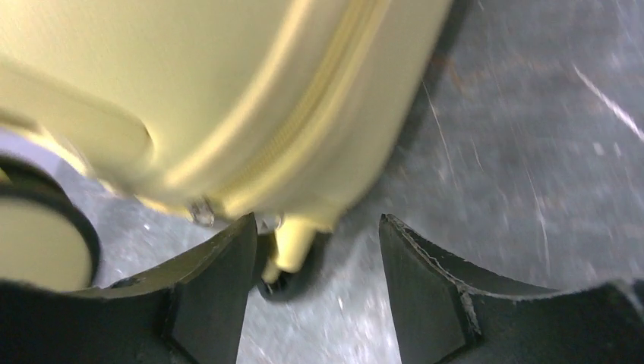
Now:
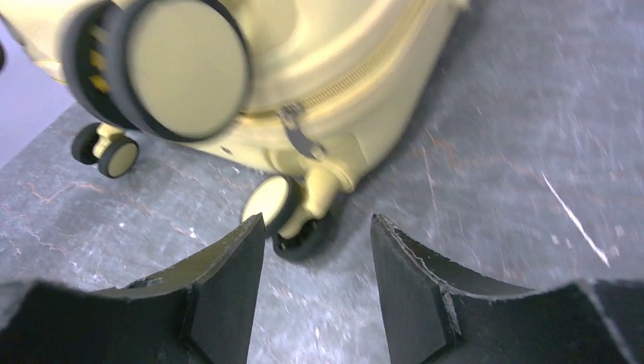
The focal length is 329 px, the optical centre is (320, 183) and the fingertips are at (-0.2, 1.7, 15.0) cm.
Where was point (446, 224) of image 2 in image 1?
[459, 158]
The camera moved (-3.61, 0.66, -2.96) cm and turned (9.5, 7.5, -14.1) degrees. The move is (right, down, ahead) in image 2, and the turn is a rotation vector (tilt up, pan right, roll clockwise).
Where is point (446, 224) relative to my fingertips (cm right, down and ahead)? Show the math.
Match in image 1: (459, 158)
Lens distortion: small
With the camera's turn undone = (459, 158) rotated by (-9.5, -7.5, 14.1) degrees = (407, 240)
Parallax in x = 407 - 446 = -39 px
Pixels from centre = 407 - 320 = 87 px
Depth = (focal length * move right - pixels from centre * move ahead) / parallax = (329 * (-3.61) - 87 * (-2.96)) / (-39) = (-1187.69 - (-257.52)) / (-39) = -930.17 / (-39) = 23.9 cm
Right of the camera = (x - centre x) * depth / focal length = (446 - 320) * 23.9 / 329 = 9.2 cm
Down from the camera = (y - centre y) * depth / focal length = (224 - 183) * 23.9 / 329 = 3.0 cm
From the fingertips = (right, down, depth) - fingertips = (9.2, 3.0, 23.9) - (-0.2, 1.7, 15.0) = (9.4, 1.3, 8.9) cm
Is that point where the fingertips would close? no
